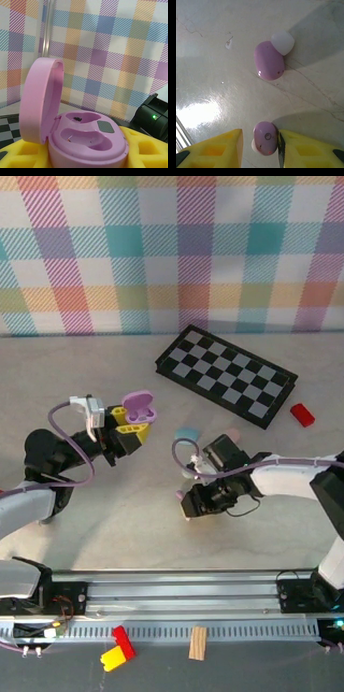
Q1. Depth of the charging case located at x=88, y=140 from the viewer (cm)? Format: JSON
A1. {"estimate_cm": 6.5}

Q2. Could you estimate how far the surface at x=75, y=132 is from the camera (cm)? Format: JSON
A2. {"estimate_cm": 6.8}

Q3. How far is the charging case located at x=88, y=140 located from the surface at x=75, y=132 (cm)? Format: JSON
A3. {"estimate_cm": 0.7}

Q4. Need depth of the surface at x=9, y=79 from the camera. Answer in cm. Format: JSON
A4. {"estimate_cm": 66.9}

